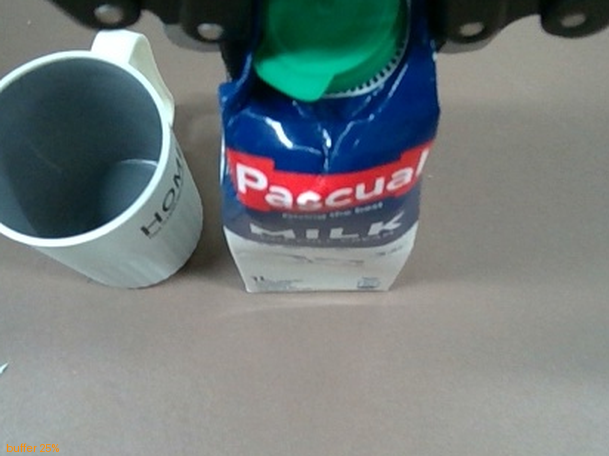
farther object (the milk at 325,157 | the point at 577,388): point at 577,388
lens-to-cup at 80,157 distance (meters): 0.29
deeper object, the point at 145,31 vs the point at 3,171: point at 145,31
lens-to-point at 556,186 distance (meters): 0.32
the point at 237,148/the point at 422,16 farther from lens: point at 237,148
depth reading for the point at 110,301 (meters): 0.30
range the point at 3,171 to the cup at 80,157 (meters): 0.06
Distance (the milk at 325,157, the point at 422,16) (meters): 0.03
